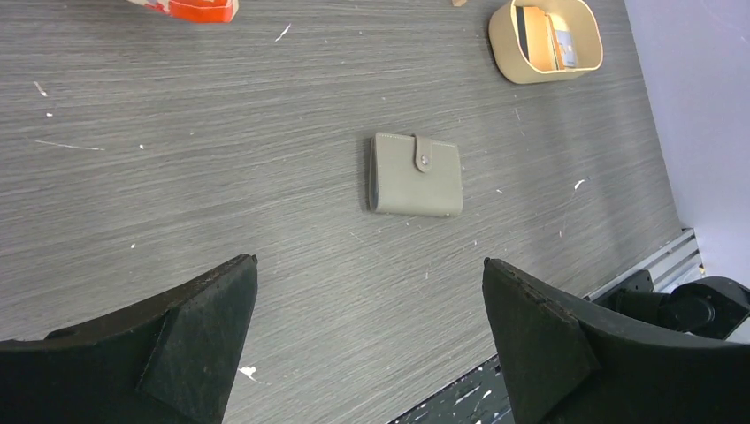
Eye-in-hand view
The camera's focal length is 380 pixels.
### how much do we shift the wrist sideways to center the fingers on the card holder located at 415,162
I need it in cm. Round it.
Right: 4 cm.

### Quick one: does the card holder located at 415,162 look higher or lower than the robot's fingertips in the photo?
Higher.

